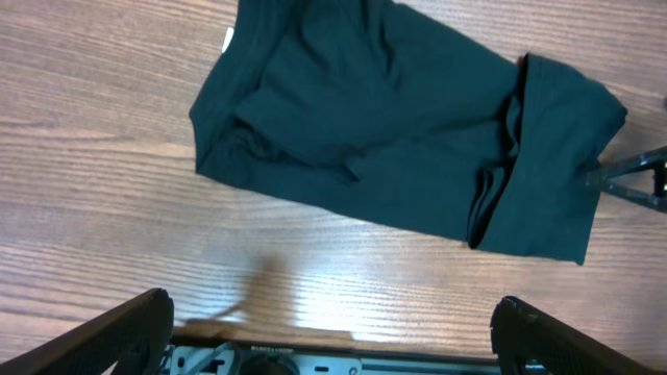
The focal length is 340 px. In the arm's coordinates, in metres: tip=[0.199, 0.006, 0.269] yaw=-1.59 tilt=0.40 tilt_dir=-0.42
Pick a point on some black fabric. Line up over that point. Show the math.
Black fabric: pixel (367, 119)
Where the gripper would land: (291, 196)
Error right in the image ≈ 0.081 m
Error up in the image ≈ 0.085 m
Image right, in the arm's axes = (cos(yaw), sin(yaw)) = (cos(-1.59), sin(-1.59)) = (-0.019, -1.000)
Image up, in the arm's axes = (-sin(yaw), cos(yaw)) = (1.000, -0.019)
Move = error right × image right + error up × image up = 0.081 × (-0.019, -1.000) + 0.085 × (1.000, -0.019) = (0.083, -0.083) m
Goal = tip + move = (0.199, 0.006) + (0.083, -0.083) = (0.282, -0.077) m
Length of the move = √(0.083² + (-0.083)²) = 0.117 m
Lined up before moving (within 0.02 m)? 0.117 ≥ 0.02, so no
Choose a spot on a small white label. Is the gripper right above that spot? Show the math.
Small white label: pixel (230, 29)
Where the gripper would land: (291, 196)
Error right in the image ≈ -0.062 m
Error up in the image ≈ 0.174 m
Image right, in the arm's axes = (cos(yaw), sin(yaw)) = (cos(-1.59), sin(-1.59)) = (-0.019, -1.000)
Image up, in the arm's axes = (-sin(yaw), cos(yaw)) = (1.000, -0.019)
Move = error right × image right + error up × image up = -0.062 × (-0.019, -1.000) + 0.174 × (1.000, -0.019) = (0.175, 0.059) m
Goal = tip + move = (0.199, 0.006) + (0.175, 0.059) = (0.374, 0.065) m
Length of the move = √(0.175² + 0.059²) = 0.185 m
Lined up (within 0.02 m)? 0.185 ≥ 0.02, so no
